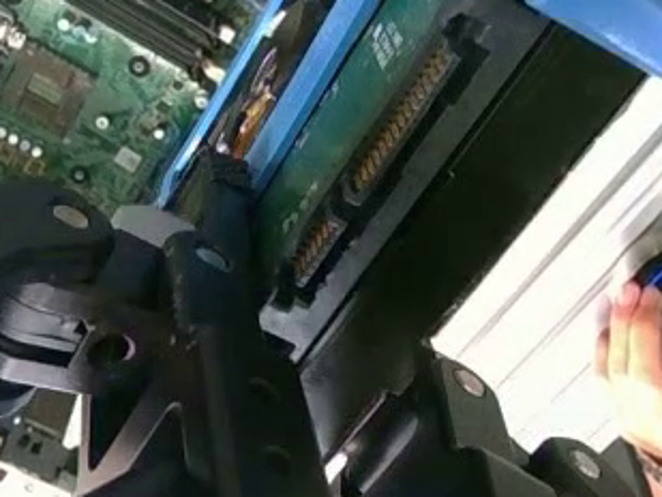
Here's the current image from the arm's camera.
Operator: Quick one: depth of the spot at (620, 328) (mm)?
Robot: 528 millimeters
Operator: What depth does the camera see the spot at (275, 136) at (mm)?
Robot: 157 millimeters
Operator: Give me the depth of the spot at (99, 384). In mm, please.
Robot: 107 millimeters
